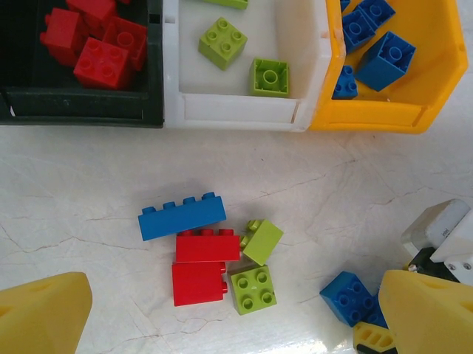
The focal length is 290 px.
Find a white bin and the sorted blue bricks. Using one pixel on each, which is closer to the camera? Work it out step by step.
White bin: pixel (236, 111), depth ≈ 23.2 cm
Sorted blue bricks: pixel (392, 59), depth ≈ 26.3 cm
Comparison: 23.2 < 26.3
Closer to the camera: white bin
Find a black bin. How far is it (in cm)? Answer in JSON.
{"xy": [82, 114], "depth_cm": 21.3}
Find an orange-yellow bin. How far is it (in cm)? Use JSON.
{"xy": [369, 118], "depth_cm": 25.4}
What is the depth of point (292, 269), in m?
0.257
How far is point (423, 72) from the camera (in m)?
0.263
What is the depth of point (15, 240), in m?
0.221
